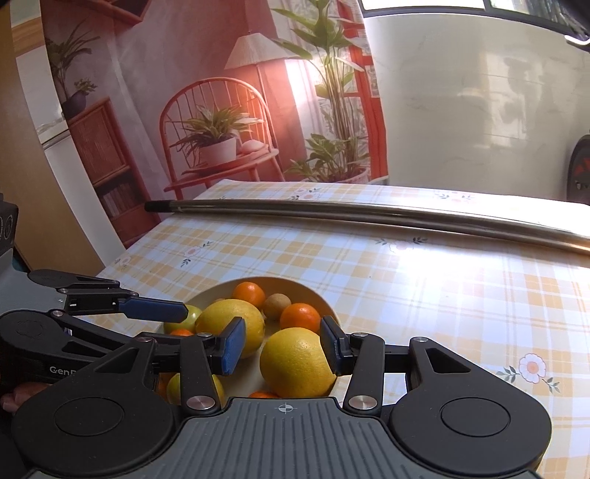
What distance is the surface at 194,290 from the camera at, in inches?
Close to 14.1 inches.
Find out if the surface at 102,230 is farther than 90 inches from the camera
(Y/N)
N
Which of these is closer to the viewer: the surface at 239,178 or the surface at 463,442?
The surface at 463,442 is nearer.
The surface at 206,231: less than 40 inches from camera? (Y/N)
Y
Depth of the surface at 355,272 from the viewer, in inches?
The depth is 12.3 inches.
